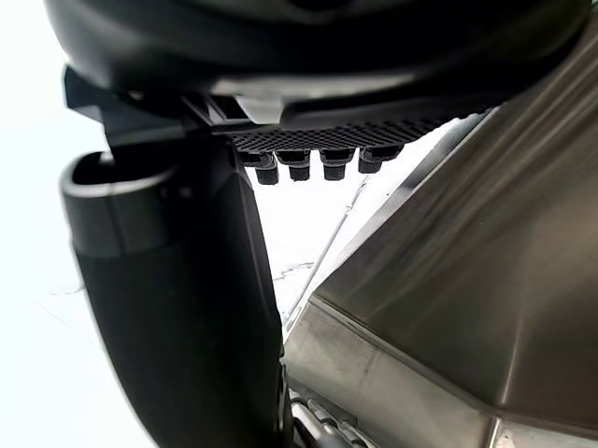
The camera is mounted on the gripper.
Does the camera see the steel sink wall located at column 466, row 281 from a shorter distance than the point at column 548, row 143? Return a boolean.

false

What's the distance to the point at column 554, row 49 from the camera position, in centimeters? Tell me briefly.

5 cm or so.

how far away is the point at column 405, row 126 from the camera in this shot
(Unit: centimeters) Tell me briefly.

Roughly 7 cm from the viewpoint.

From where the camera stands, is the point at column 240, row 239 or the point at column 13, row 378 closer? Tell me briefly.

It looks like the point at column 240, row 239 is nearer.

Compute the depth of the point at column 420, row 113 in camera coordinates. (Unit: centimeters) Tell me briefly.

About 6 cm from the camera.

